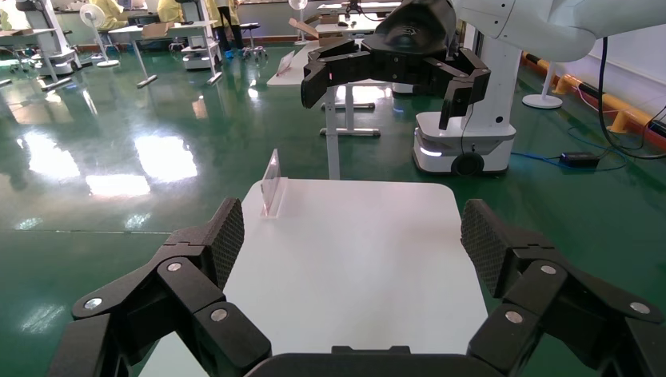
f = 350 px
Prompt: Give an estimate of the distance between point (615, 314) and point (126, 300). (in cm) Reply in plain English.
Response: Straight line: 13.2 cm.

Prompt: Estimate, in the real 3D scene, the distance from point (528, 236) to point (541, 299). (in cm) Reply in plain English.
Response: 4.0 cm

Prompt: distance from camera to point (228, 354) (cm)? Reply in plain English.
Response: Roughly 7.5 cm from the viewpoint.

